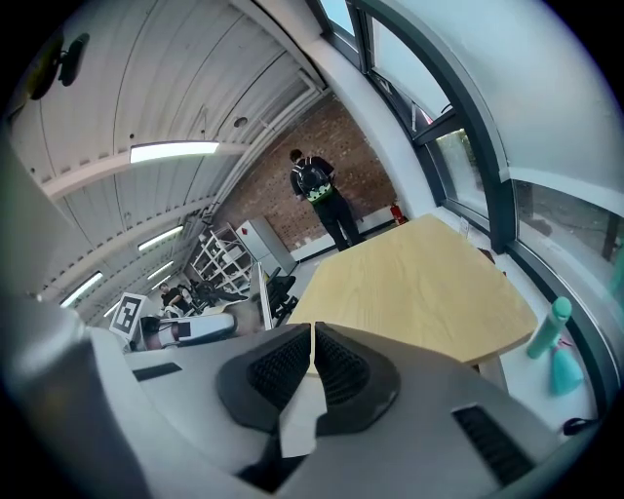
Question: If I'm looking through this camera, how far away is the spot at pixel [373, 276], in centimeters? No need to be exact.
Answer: 45

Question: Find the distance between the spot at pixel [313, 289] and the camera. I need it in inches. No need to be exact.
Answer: 24

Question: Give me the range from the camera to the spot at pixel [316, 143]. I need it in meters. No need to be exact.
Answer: 2.32

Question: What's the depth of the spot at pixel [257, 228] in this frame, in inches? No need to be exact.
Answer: 119

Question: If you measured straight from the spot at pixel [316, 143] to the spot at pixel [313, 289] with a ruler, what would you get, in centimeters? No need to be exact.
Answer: 271

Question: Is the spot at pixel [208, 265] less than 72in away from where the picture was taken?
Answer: No

